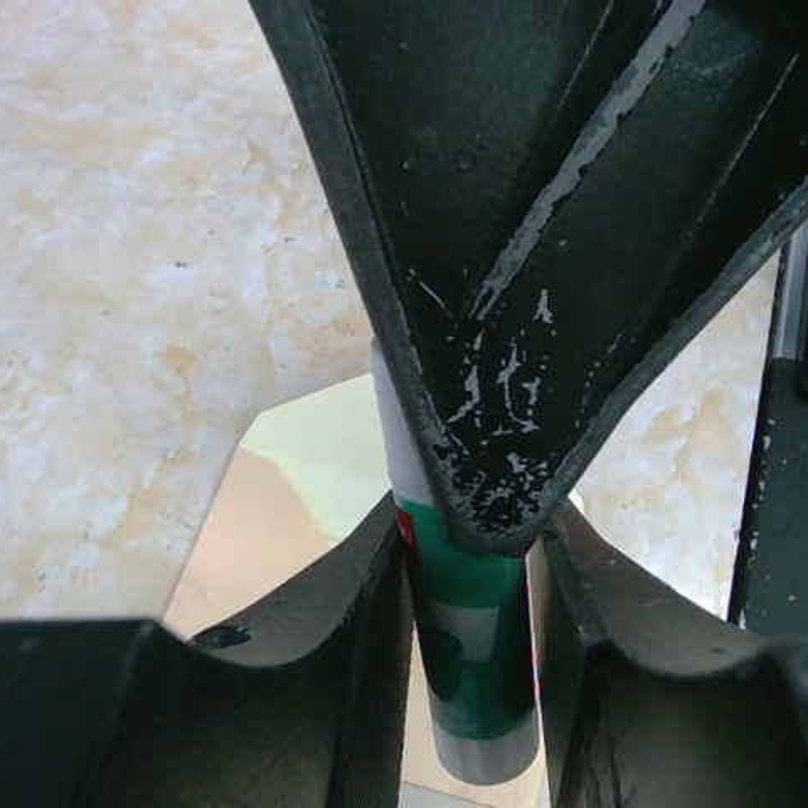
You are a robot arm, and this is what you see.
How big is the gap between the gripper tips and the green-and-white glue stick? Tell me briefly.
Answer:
Around 4.0 centimeters, I'd say.
